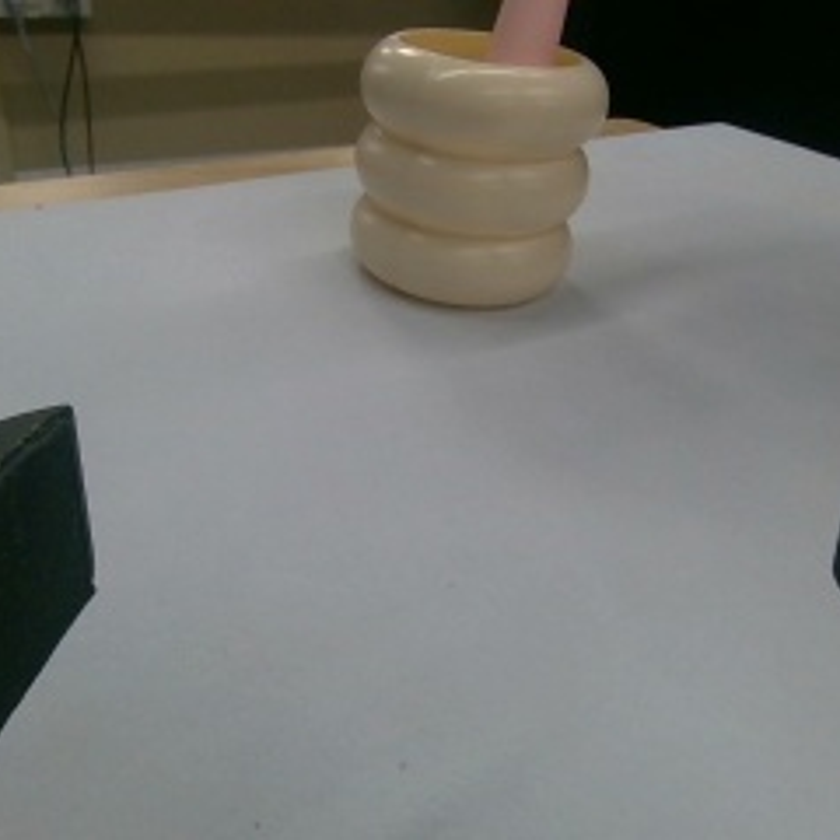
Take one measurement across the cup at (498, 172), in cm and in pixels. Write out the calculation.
Physical size ≈ 10.0 cm
Opposite edges: (353, 157), (586, 181)
Apparent size = √((586 - 353)² + (181 - 157)²) = 234 px
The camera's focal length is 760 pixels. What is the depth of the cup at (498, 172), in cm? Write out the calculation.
Depth = focal length · physical size / apparent size = 760 · 10.0 / 234 = 32.5 cm
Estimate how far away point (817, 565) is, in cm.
22.4
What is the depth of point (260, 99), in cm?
159.2
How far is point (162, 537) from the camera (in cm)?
21.1
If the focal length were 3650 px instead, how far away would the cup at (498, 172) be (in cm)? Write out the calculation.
Depth = focal length · physical size / apparent size = 3650 · 10.0 / 234 = 156.0 cm
